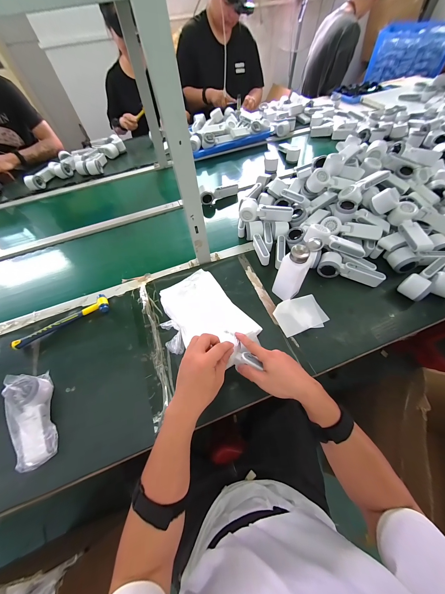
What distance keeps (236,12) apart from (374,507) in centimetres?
201.7

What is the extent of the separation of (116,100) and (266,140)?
939mm

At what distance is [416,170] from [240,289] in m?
0.743

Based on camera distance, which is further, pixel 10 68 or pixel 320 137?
pixel 10 68

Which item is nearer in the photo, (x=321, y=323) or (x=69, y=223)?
(x=321, y=323)

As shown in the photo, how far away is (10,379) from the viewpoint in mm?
420

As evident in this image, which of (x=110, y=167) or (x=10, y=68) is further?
(x=10, y=68)

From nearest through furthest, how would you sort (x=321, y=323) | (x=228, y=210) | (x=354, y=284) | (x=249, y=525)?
(x=249, y=525)
(x=321, y=323)
(x=354, y=284)
(x=228, y=210)

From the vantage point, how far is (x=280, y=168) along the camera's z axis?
1037mm

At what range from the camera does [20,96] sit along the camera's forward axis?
1036 mm

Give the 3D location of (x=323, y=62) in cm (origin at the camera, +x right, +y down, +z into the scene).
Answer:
(65.4, -150.8, 133.2)

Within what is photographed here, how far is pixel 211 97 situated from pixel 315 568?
1.881 m

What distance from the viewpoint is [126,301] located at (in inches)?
23.93

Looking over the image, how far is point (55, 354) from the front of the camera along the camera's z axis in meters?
0.541

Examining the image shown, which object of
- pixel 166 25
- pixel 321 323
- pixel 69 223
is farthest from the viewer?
pixel 69 223

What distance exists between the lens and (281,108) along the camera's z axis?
1228mm

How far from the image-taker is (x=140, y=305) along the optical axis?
592 mm

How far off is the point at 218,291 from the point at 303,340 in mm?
247

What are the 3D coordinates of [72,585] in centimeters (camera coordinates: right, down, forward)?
(-32.2, 61.9, 44.4)

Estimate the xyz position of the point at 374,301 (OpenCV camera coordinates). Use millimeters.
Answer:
(421, 11, 572)

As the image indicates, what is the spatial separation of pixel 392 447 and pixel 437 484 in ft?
1.745

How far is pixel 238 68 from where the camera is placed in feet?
4.379

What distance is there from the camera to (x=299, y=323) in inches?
20.86
